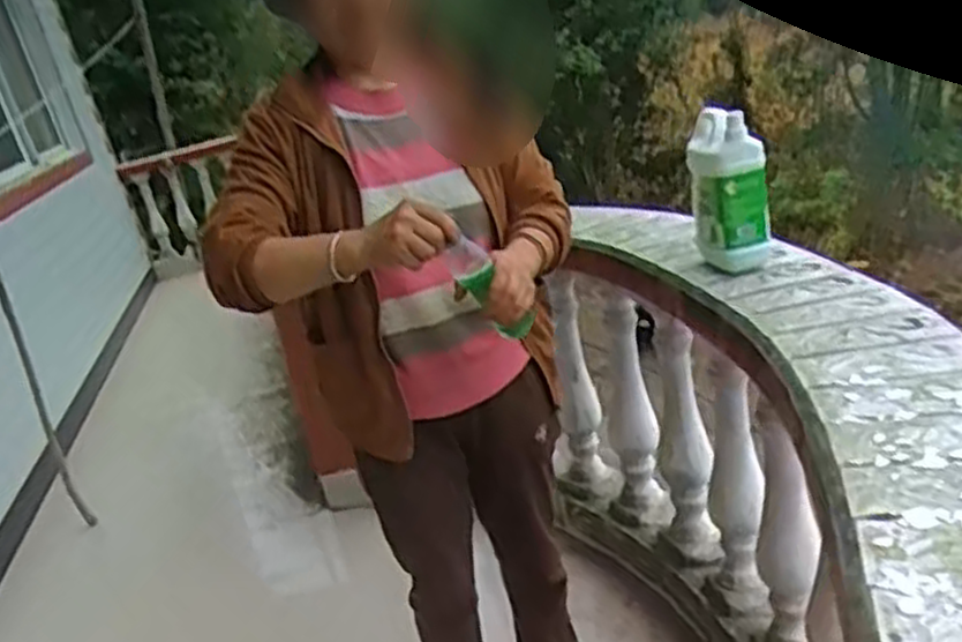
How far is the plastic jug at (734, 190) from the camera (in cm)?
144.2
